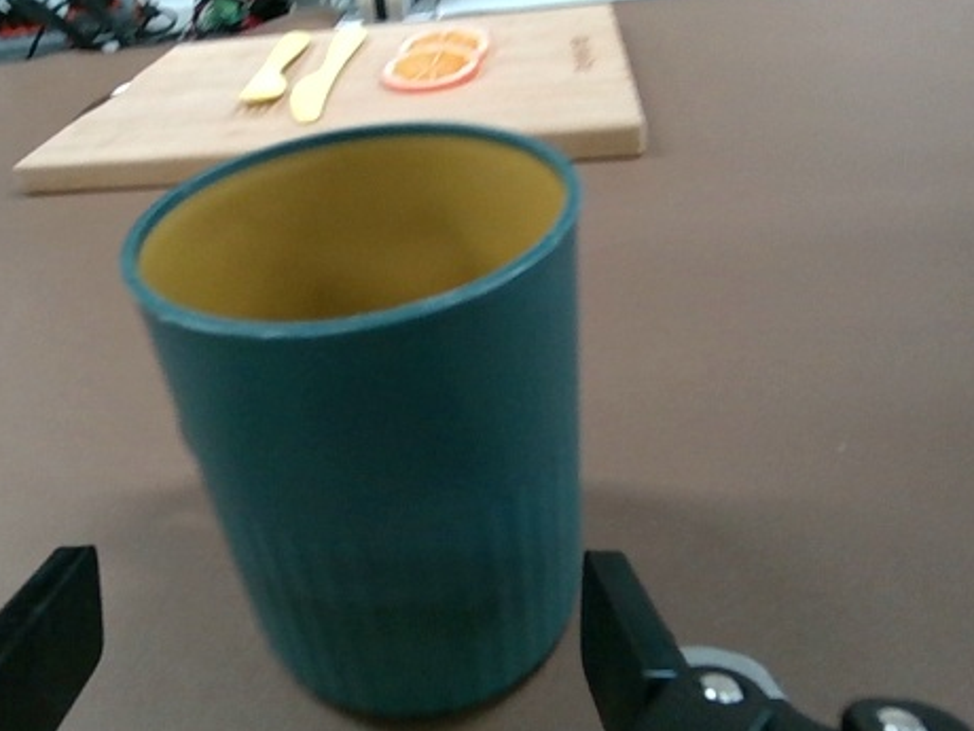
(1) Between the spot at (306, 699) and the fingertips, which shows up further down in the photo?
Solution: the spot at (306, 699)
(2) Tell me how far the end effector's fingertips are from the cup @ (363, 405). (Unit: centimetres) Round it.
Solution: 6
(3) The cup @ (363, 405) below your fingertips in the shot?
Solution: no
